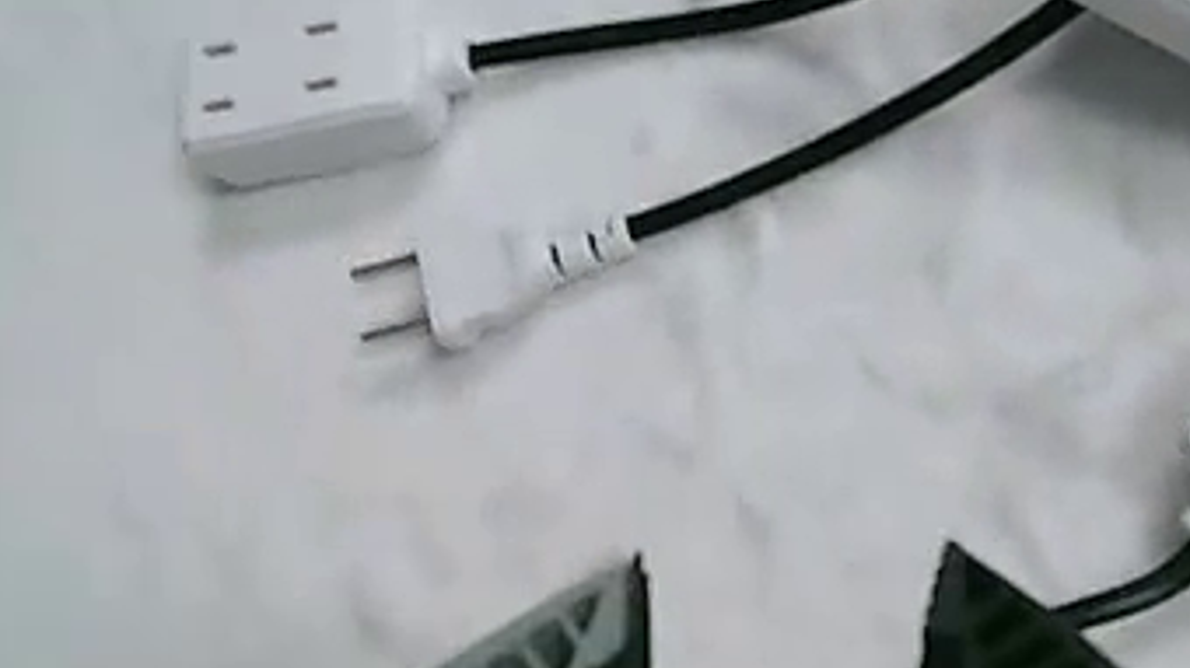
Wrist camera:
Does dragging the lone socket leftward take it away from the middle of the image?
Yes

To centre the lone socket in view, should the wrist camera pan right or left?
Left

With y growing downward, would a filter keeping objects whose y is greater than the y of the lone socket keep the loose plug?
Yes

